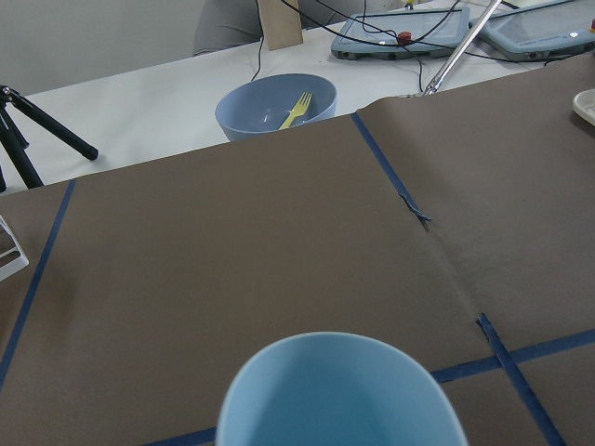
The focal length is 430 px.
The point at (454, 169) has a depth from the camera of 18.9 inches.
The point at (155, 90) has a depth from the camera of 40.7 inches.
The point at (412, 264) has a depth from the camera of 15.4 inches.
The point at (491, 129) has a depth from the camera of 20.6 inches.
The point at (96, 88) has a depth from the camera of 43.5 inches.
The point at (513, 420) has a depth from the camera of 11.1 inches.
